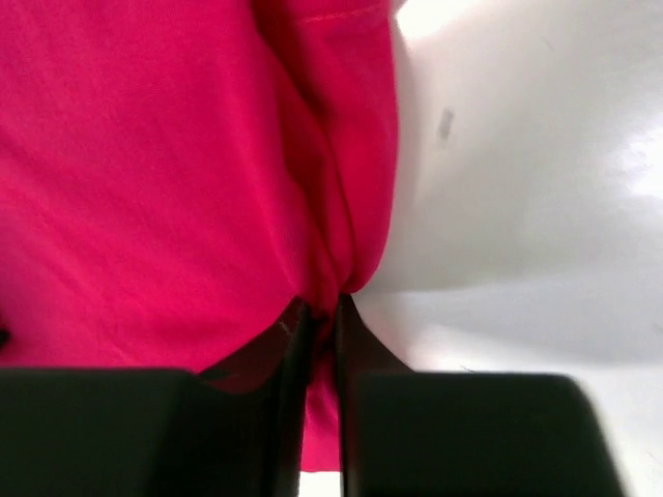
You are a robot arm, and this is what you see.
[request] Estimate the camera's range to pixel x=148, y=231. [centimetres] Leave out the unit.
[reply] 14.6
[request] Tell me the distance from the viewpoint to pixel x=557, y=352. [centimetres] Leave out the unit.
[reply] 13.4
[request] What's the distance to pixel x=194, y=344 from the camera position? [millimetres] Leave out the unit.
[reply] 171
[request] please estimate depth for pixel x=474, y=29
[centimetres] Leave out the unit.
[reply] 9.0
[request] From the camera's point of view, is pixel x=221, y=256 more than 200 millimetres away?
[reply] No
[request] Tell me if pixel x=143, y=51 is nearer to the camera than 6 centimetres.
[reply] No
